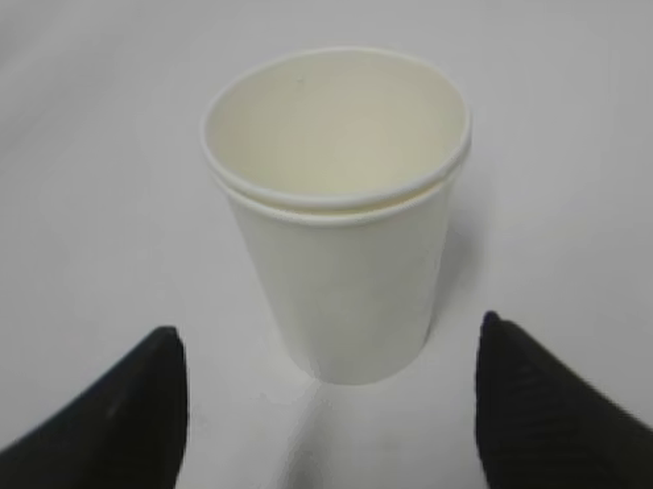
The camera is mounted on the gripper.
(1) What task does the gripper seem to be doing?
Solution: It seems to be lining up to grasp something, or to have just let it go.
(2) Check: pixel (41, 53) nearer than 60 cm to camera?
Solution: yes
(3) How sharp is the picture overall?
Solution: The picture is soft and slightly blurry, with low detail throughout.
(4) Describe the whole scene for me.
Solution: Plain white paper cups, apparently two nested together since two rims show, stand upright on a pale, nearly bare surface. Two dark, blurry gripper fingers reach in from the lower left and lower right corners. Soft shadows fall on the surface beside and in front of the cups.
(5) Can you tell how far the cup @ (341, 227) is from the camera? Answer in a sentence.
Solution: The z-distance from the camera to the cup @ (341, 227) is 15.4 cm.
